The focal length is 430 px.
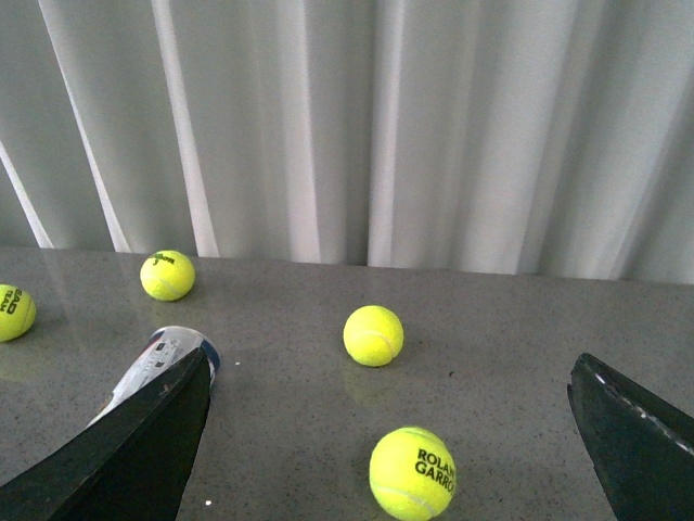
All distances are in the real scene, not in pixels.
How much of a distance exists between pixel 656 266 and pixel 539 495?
50.8cm

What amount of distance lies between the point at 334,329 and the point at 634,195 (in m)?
0.46

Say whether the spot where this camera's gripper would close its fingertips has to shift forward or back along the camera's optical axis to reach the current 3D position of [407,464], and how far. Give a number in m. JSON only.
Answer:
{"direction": "forward", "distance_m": 0.220}

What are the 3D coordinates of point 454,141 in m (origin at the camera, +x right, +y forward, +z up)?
(0.153, 0.613, 0.177)

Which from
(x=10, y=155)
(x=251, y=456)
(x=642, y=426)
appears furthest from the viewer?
(x=10, y=155)

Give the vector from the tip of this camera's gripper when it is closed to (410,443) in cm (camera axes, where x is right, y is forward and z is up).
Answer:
(4.1, 23.2, -11.5)

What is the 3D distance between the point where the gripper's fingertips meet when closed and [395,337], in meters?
0.39

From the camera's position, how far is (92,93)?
58.3cm

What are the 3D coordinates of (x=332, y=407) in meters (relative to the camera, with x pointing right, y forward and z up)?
(-0.016, 0.445, -0.146)

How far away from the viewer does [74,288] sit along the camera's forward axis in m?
0.64

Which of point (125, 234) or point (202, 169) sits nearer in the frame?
point (202, 169)

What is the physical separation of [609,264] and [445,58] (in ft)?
1.33

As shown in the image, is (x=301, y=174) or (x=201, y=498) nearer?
(x=201, y=498)

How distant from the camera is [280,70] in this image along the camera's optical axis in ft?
1.84

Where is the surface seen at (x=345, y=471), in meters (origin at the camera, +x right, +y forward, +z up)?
(-0.002, 0.381, -0.182)

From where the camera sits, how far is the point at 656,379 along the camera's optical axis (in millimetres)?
485

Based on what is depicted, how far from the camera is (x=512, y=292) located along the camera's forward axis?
0.64 meters

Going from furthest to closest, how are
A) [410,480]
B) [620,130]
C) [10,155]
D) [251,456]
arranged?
[10,155], [620,130], [251,456], [410,480]

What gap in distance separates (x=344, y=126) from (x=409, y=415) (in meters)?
0.39

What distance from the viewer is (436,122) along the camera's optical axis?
588 millimetres

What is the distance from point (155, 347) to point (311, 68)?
37.6cm

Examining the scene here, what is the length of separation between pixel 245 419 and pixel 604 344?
1.443 ft

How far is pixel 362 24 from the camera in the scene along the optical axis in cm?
54.8

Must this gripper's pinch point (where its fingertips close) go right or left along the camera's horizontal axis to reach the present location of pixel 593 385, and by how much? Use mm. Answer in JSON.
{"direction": "right", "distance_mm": 44}

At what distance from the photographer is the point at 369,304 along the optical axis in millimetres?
609

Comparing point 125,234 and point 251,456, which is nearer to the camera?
point 251,456

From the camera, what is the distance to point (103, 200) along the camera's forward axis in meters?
0.67
